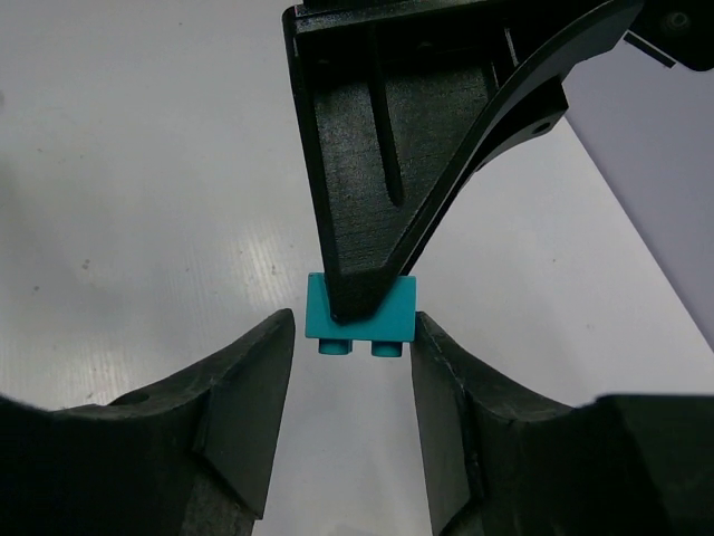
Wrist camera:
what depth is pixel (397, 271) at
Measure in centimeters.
Approximately 12.6 cm.
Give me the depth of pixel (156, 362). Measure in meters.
0.354 m from the camera.
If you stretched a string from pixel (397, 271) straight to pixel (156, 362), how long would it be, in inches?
Roughly 11.8 in in a straight line.
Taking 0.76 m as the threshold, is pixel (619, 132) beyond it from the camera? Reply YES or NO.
NO
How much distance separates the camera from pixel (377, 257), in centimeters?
About 12.7 cm from the camera.
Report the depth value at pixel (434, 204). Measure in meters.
I'd say 0.126 m.
